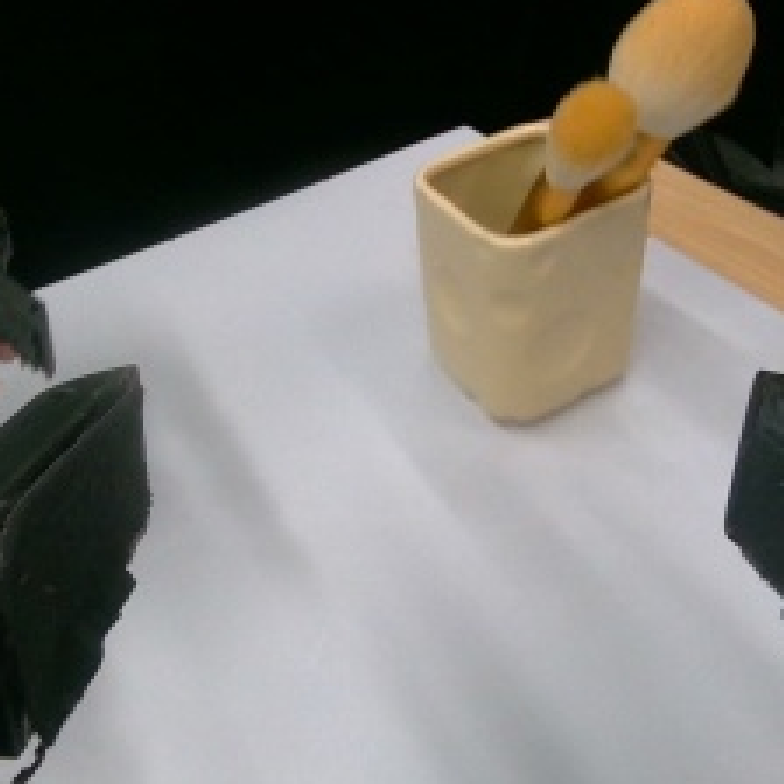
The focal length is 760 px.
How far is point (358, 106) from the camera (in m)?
1.350
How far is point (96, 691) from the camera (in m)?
0.298
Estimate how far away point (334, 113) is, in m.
1.341
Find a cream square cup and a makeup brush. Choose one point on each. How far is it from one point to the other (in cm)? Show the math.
Cream square cup: pixel (530, 295), depth ~ 30.5 cm
Makeup brush: pixel (593, 124), depth ~ 25.0 cm
Offset across the image ~ 5.2 cm
Depth offset = 30.5 - 25.0 = 5.5 cm
Total distance = sqrt(offset across the image**2 + depth offset**2) = sqrt(5.2**2 + 5.5**2) = 7.6 cm
